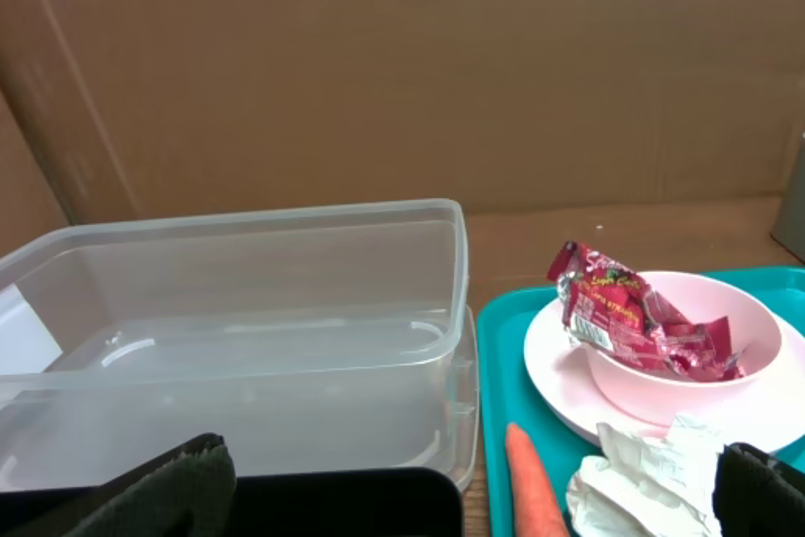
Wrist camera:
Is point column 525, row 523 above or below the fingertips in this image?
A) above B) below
B
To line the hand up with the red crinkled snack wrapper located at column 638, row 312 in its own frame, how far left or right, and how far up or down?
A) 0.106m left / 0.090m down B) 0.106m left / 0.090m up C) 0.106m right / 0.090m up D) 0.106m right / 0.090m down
D
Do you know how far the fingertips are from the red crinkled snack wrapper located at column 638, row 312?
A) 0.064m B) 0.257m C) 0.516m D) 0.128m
B
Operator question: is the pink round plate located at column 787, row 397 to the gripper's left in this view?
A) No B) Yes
A
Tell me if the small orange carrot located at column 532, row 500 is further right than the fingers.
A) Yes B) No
A
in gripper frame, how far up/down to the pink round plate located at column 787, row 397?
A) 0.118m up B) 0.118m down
B
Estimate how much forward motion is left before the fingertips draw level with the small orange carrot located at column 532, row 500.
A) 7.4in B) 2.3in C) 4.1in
C
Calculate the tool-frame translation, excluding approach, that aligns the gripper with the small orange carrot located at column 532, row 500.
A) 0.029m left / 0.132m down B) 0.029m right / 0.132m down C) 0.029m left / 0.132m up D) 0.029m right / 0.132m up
B
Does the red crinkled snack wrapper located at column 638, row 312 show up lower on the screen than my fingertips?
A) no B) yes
A
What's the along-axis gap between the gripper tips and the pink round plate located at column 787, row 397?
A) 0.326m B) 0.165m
B
